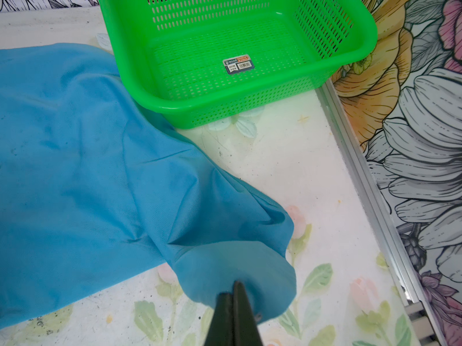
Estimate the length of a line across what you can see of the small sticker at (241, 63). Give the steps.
True size ≈ 5.3 cm
Opposite edges: (225, 67), (251, 61)
Size in the image = √((251 - 225)² + (67 - 61)²) = 27 px
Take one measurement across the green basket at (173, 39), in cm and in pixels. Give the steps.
True size ≈ 30.0 cm
Opposite edges: (117, 64), (346, 64)
Size in the image = 346 - 117 = 229 px
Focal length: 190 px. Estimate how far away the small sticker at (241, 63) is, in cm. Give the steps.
Depth = focal length × true size / size in the image = 190 × 5.3 / 27 = 37.3 cm
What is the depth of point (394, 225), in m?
0.353
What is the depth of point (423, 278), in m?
0.319
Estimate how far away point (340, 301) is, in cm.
26.4
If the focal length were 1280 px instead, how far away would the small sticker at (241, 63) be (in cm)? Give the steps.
Depth = focal length × true size / size in the image = 1280 × 5.3 / 27 = 251.3 cm
